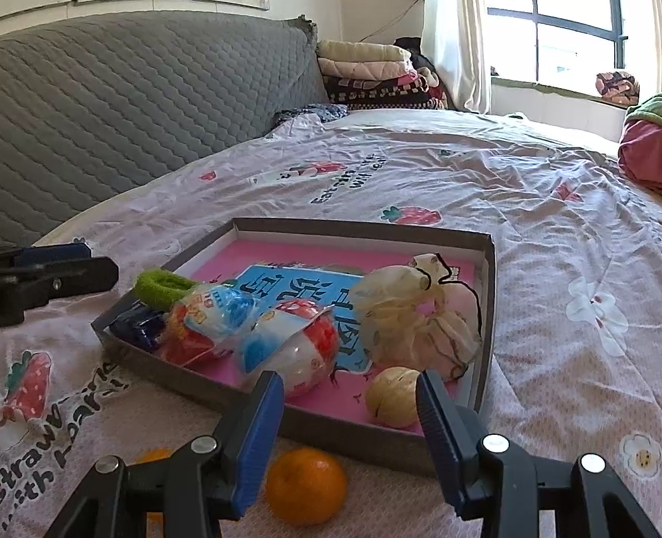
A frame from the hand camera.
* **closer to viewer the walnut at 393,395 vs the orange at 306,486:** The orange
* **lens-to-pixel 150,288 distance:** 250 mm
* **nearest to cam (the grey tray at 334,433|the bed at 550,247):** The grey tray
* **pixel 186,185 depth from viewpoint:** 655 mm
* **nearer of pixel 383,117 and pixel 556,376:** Pixel 556,376
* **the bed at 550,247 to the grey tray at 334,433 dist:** 319 mm
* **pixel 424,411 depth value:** 98 mm
